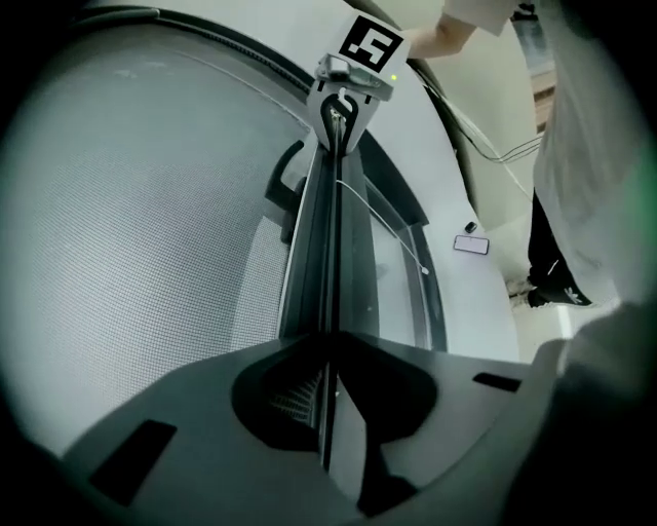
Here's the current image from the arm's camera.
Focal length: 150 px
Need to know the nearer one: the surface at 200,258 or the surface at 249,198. The surface at 200,258
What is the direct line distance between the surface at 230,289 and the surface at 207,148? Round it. 0.21 m
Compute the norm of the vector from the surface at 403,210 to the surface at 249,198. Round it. 0.77 m
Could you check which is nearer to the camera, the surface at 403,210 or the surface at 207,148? The surface at 207,148
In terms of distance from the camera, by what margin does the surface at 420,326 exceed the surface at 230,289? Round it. 0.50 m
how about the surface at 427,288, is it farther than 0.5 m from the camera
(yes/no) Yes
